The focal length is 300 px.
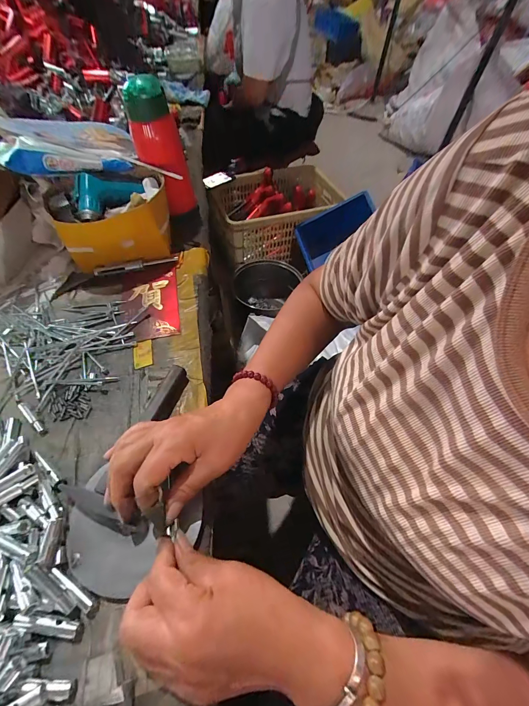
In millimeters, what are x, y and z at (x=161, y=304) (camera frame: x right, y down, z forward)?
(-159, -74, 461)

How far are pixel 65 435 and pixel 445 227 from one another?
17.03 inches

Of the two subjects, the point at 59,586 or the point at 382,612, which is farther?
the point at 382,612

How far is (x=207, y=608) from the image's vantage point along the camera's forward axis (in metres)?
0.21

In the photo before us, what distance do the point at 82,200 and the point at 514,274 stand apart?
0.54 metres

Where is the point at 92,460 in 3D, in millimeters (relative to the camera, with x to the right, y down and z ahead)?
(-190, 118, 329)

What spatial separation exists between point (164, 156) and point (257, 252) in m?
0.82

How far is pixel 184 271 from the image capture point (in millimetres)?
510

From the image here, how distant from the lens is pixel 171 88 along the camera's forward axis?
1159mm

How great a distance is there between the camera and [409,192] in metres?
0.25

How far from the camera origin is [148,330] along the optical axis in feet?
1.42

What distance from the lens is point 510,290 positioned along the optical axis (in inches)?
7.08

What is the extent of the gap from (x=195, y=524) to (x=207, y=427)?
0.315 feet

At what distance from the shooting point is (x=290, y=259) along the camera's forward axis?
58.98 inches

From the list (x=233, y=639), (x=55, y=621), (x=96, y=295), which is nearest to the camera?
(x=233, y=639)

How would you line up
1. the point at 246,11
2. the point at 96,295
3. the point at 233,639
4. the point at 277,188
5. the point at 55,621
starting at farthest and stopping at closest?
1. the point at 277,188
2. the point at 246,11
3. the point at 96,295
4. the point at 55,621
5. the point at 233,639

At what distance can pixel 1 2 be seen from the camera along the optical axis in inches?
37.42

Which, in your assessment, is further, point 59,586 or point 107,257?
point 107,257

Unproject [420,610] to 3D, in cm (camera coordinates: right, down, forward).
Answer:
(17.6, 29.0, 33.7)

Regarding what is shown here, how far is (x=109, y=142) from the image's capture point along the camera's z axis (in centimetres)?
61.0

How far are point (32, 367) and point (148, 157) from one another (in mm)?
440

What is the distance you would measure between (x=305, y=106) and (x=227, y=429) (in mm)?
1813

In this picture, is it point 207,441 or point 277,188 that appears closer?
point 207,441
